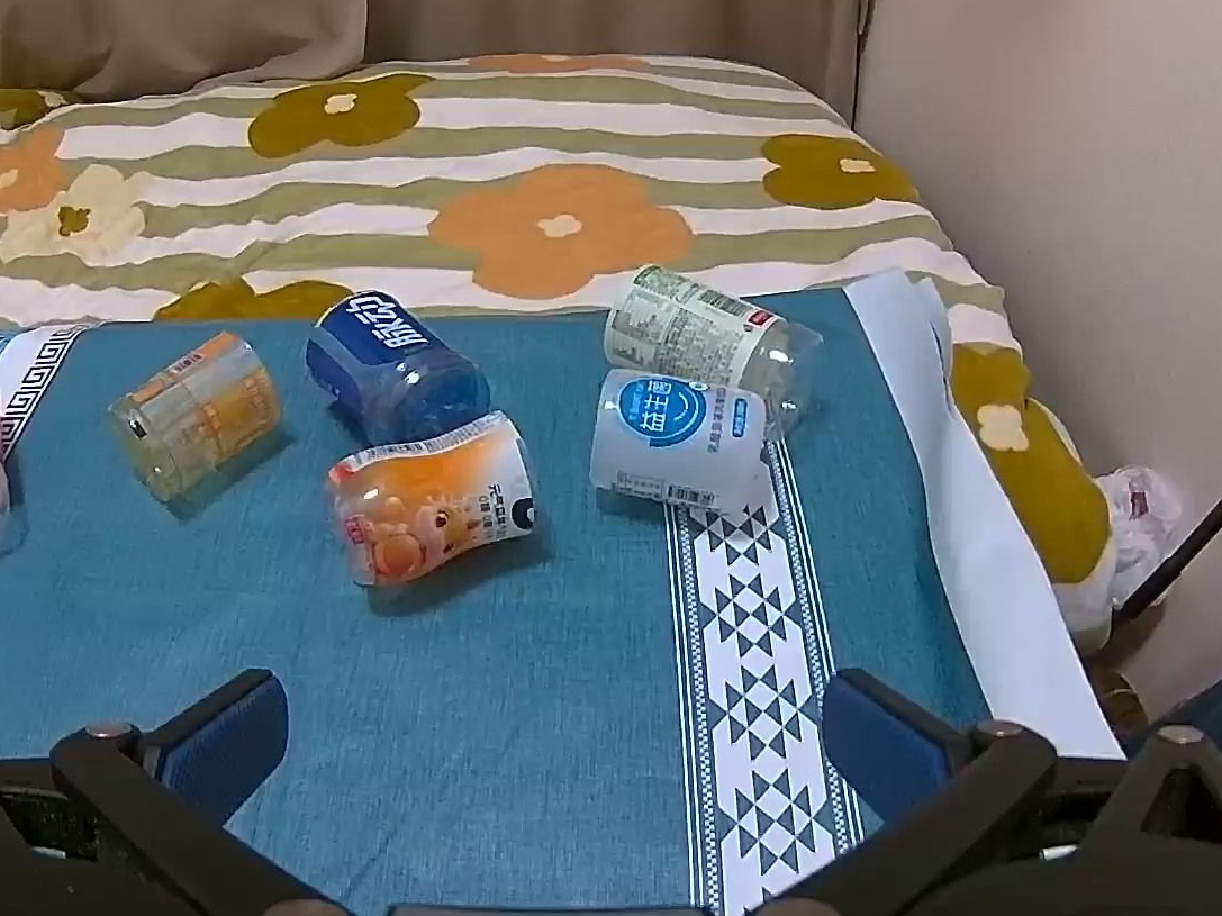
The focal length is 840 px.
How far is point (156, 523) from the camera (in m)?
0.408
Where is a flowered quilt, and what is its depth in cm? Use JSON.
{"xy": [488, 181], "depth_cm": 99.5}
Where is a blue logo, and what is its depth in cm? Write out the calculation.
Location: (662, 409)
Edges: (619, 412), (706, 412)
Size in pixels = 706 − 619 = 87 px
Actual size ≈ 3.9 cm
Depth = focal length × actual size / size in pixels = 840 × 3.9 / 87 = 37.7 cm
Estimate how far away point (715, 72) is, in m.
1.282
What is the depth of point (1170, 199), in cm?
65.3
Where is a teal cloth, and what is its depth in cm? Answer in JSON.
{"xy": [488, 714], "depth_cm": 33.9}
